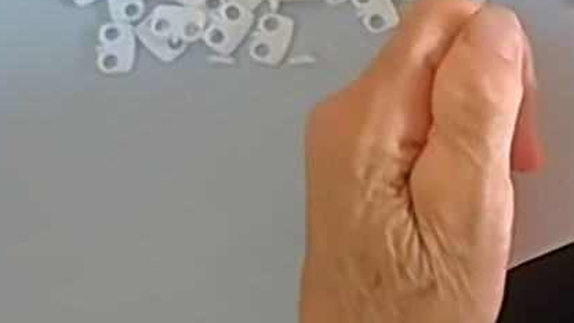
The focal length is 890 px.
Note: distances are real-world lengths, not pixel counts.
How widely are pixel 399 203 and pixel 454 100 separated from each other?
2.9cm

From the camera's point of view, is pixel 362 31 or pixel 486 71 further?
pixel 362 31

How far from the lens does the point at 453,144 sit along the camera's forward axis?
0.716 feet

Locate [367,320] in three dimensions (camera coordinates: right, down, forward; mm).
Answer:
(20, 40, 223)

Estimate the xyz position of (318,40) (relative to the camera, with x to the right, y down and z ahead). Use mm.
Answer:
(11, -41, 300)

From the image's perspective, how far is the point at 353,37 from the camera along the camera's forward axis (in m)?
0.30

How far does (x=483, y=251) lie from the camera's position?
21.7 cm

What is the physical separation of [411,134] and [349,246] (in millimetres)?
33

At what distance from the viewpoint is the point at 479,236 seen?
0.709 ft

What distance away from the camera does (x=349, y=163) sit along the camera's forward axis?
0.22 meters

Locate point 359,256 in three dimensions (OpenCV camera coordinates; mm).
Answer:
(18, 24, 222)

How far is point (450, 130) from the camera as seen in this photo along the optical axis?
0.717 ft

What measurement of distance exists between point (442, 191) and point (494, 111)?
24 mm

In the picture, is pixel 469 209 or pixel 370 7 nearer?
pixel 469 209

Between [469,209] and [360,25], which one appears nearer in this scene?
[469,209]

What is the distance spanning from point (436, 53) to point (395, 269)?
0.06 meters

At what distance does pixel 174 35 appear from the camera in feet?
0.99

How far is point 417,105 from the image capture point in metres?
0.23

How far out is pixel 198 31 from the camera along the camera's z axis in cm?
30.2

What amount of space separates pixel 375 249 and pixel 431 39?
5.7 centimetres
